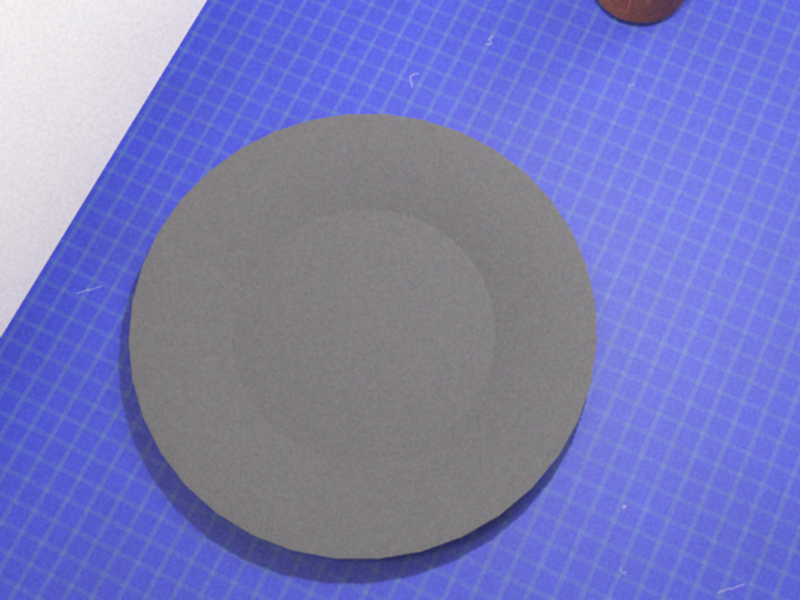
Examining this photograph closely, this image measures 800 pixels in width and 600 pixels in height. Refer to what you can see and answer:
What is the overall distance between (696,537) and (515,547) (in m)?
0.09

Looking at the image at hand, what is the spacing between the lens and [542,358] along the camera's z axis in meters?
0.60

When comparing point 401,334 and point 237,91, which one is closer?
point 401,334

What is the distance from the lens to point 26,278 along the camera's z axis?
2.050 feet

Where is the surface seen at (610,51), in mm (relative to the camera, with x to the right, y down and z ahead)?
(116, -137, 670)

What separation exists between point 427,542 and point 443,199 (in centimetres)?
17.9

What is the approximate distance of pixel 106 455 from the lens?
603mm

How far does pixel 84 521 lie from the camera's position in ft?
1.94

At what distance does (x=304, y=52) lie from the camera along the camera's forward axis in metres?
0.68

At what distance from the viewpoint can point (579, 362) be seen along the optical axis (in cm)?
59.5

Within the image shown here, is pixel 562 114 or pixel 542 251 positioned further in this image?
pixel 562 114

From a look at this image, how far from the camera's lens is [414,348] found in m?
0.61

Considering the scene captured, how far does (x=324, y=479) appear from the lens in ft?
1.93

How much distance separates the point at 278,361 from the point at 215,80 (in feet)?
0.55

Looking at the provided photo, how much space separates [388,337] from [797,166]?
23.7 cm

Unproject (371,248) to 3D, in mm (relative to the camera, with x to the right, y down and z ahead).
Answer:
(-15, -27, 631)
